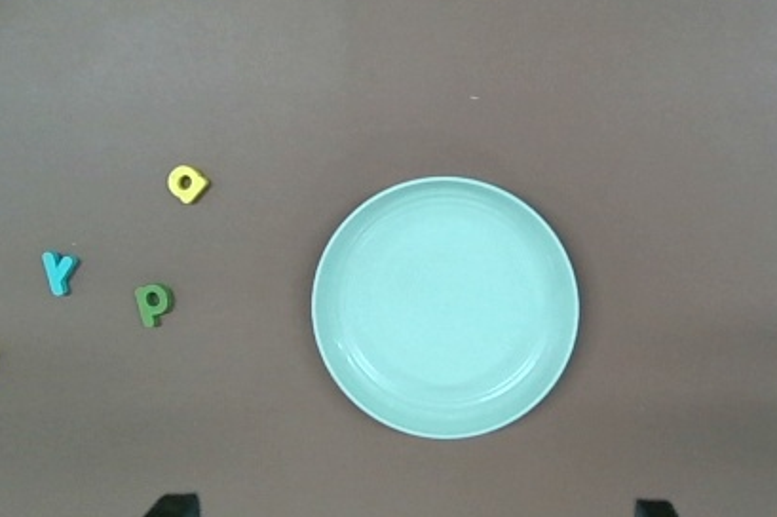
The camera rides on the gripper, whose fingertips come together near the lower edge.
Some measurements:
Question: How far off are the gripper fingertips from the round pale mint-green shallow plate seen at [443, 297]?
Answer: Approx. 40.3 cm

